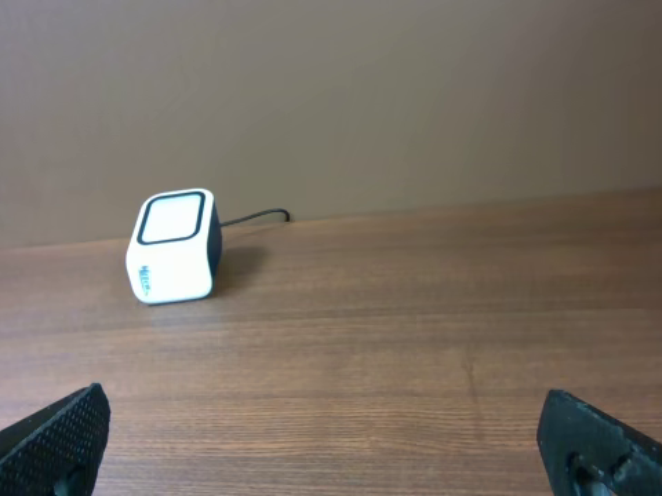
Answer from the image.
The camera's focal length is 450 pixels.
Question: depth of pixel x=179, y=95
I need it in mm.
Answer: 572

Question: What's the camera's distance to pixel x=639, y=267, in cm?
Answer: 45.0

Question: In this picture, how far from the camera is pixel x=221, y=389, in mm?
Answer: 369

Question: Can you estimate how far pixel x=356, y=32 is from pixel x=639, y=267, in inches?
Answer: 15.7

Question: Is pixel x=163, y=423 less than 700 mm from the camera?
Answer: yes

